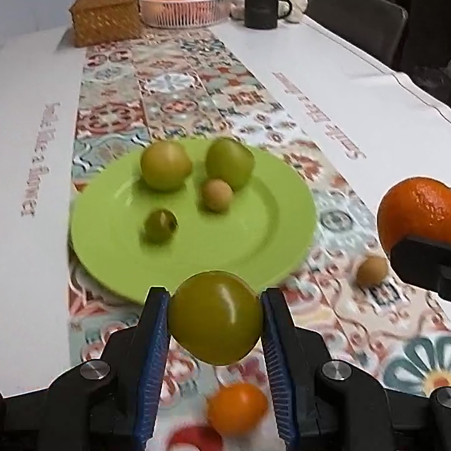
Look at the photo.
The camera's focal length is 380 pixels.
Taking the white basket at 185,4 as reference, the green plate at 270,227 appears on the right side in the photo.
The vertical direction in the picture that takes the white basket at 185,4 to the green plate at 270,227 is down.
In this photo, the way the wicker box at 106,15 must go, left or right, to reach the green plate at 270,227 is right.
